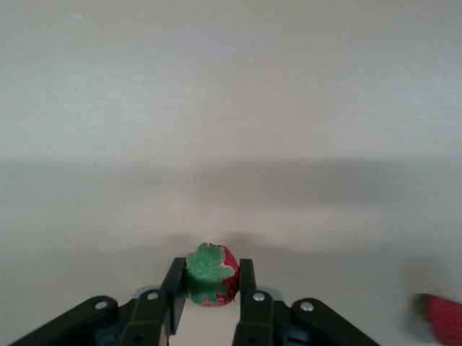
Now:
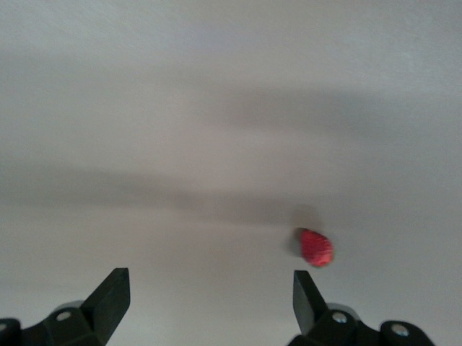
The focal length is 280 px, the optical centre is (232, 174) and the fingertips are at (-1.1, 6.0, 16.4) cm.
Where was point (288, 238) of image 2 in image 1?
[405, 311]
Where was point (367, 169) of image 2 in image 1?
out of view
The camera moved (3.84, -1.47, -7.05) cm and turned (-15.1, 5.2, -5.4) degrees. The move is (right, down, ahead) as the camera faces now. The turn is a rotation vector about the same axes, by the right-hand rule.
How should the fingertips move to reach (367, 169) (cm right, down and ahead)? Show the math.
In image 1: out of view, so can't triangulate
Estimated depth ≈ 26.2 cm
Right of the camera = (x − centre x) × depth / focal length = (367 − 232) × 26.2 / 280 = 12.6 cm
Down from the camera = (y − centre y) × depth / focal length = (169 − 174) × 26.2 / 280 = -0.5 cm
Offset = (right, down, depth) − fingertips = (12.6, -0.5, 26.2) − (-1.1, 6.0, 16.4) = (13.7, -6.5, 9.8) cm
If I closed now, would that point be between the fingertips? no
